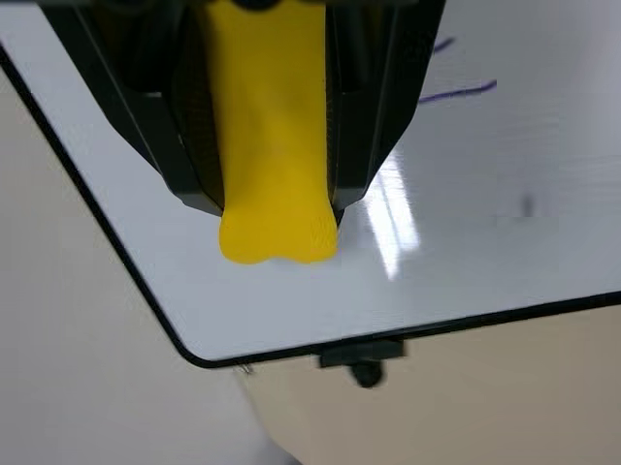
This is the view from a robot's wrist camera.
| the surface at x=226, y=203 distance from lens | 0.097 meters |
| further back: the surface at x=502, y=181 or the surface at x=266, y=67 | the surface at x=502, y=181 |
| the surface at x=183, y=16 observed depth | 0.070 meters |
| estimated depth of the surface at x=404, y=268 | 0.114 meters |
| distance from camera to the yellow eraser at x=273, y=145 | 0.089 meters |
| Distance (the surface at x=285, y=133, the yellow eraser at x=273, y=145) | 0.004 meters |
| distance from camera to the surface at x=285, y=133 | 0.088 meters |
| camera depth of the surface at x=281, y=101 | 0.084 meters |
